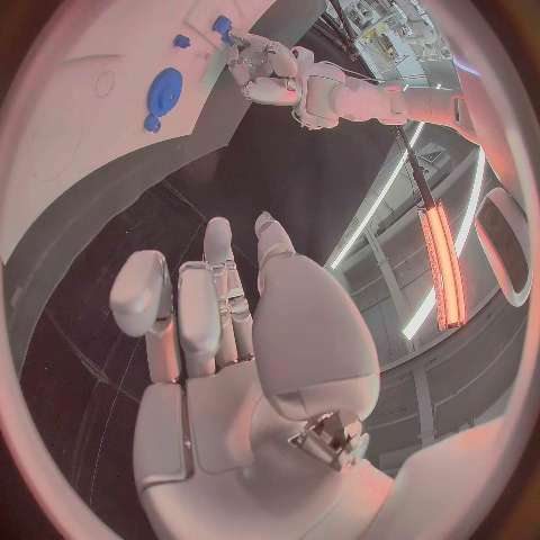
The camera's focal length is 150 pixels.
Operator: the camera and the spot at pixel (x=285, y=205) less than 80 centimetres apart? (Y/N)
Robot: N
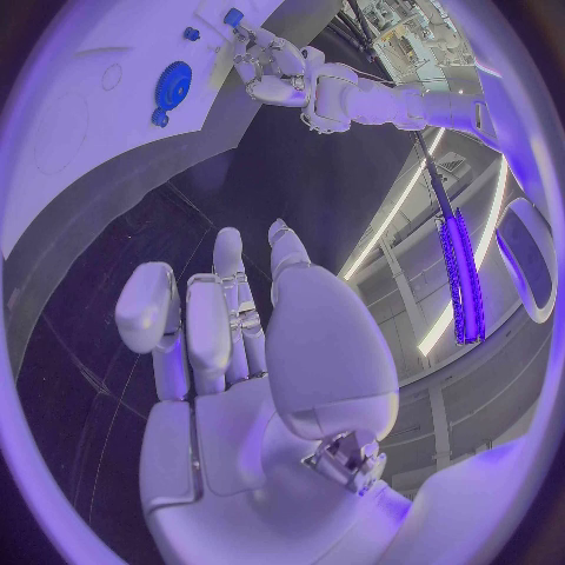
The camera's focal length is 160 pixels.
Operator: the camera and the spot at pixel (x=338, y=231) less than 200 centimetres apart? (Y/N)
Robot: Y
